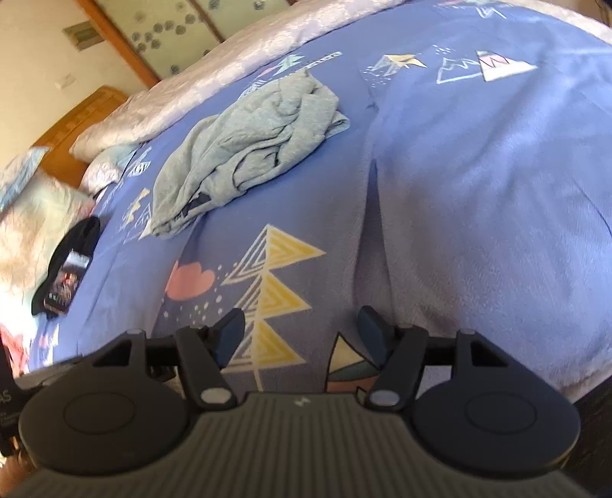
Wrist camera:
1. For this image, determine the depth of the pants at (245, 153).
28.7 centimetres
2. Is it pixel (347, 378) or pixel (89, 264) that's farther from the camera?
Pixel (89, 264)
3. is the camera less than 30 centimetres away from pixel (524, 139)
Yep
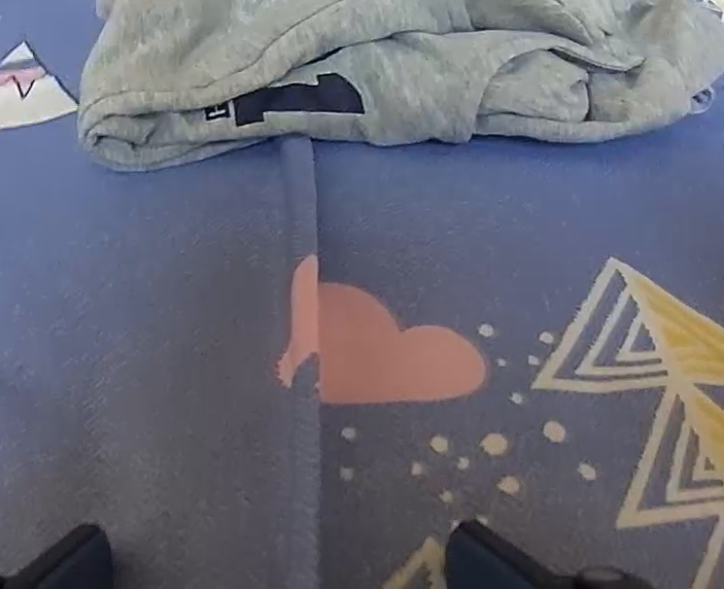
4. For this image, determine the depth of pixel (180, 218).
23.9 centimetres
5. Is it pixel (316, 510) or pixel (636, 394) that's farther from the camera?
Pixel (636, 394)
6. is the camera less than 13 centimetres away from pixel (597, 298)
Nope
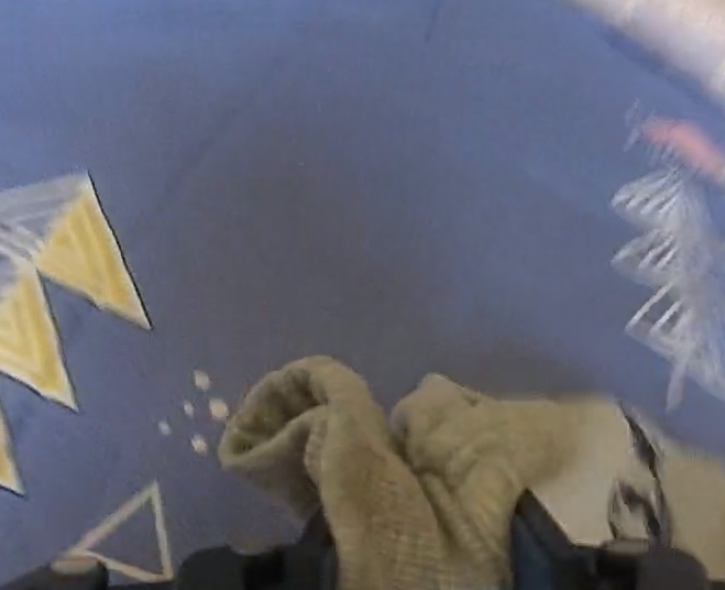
7. For this image, determine the depth of the blue patterned bed sheet at (309, 90).
41.2 centimetres
8. Is it pixel (599, 56) or pixel (139, 166) that's farther from the camera?
Pixel (599, 56)
9. is the camera less than 57 centimetres away from pixel (26, 362)
Yep
